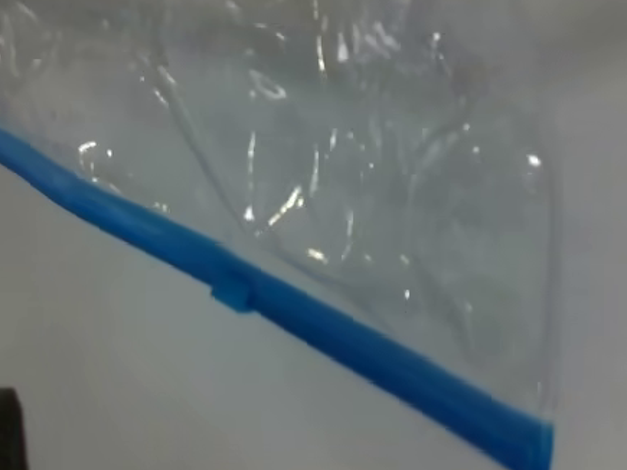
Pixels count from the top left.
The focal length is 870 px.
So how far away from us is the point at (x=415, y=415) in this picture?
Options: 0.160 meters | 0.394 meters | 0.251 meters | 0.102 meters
0.251 meters
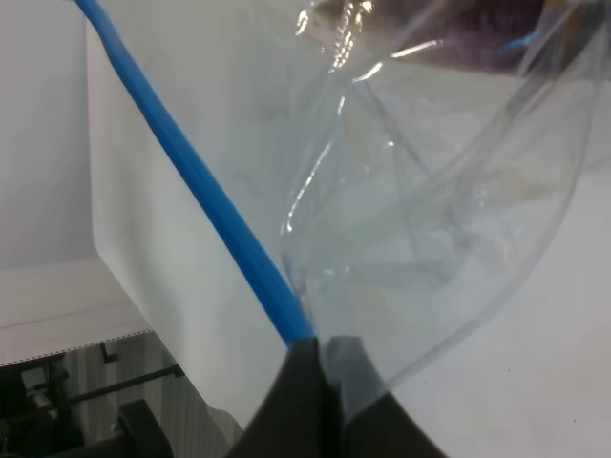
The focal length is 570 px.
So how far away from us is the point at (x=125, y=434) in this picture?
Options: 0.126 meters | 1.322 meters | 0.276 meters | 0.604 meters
0.604 meters
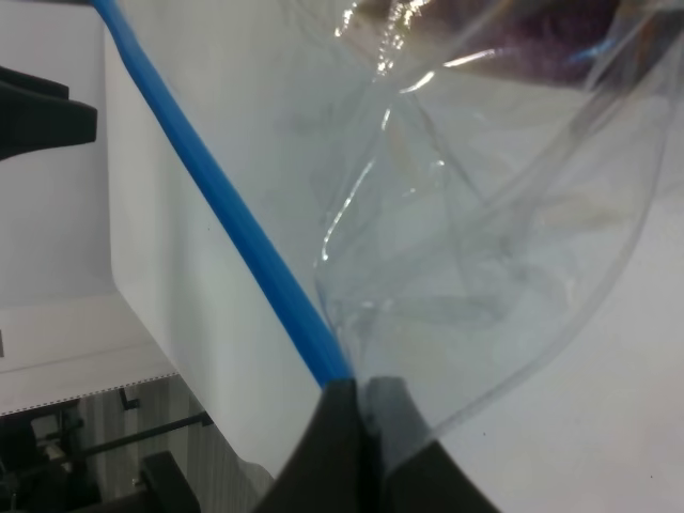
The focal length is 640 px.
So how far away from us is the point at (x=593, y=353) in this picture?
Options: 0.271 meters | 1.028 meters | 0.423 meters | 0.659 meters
0.271 meters
